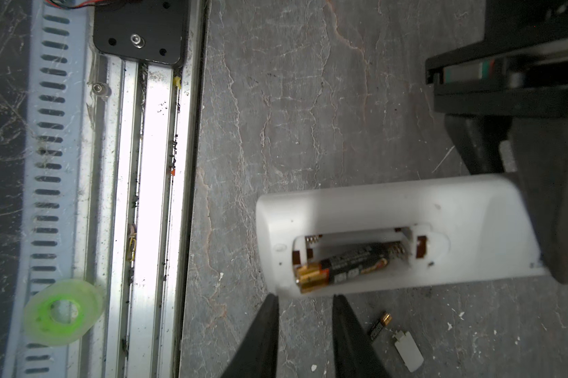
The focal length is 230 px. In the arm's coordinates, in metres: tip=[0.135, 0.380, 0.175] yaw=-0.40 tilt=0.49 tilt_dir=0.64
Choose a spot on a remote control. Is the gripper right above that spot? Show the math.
Remote control: pixel (383, 203)
Where the gripper would land: (299, 293)
Offset right in the picture ≈ 0.034 m
Offset up in the picture ≈ 0.038 m
Picture right, in the arm's axes = (cos(yaw), sin(yaw)) = (cos(-0.40), sin(-0.40)) = (0.921, -0.389)
Picture up, in the arm's axes = (-sin(yaw), cos(yaw)) = (0.389, 0.921)
Move = offset right × picture right + offset up × picture up = 0.034 × (0.921, -0.389) + 0.038 × (0.389, 0.921) = (0.046, 0.022) m
New position = tip + move = (0.135, 0.380) + (0.046, 0.022) = (0.181, 0.402) m
Length of the move = √(0.046² + 0.022²) = 0.051 m
Lined up (within 0.02 m)? 0.051 ≥ 0.02, so no
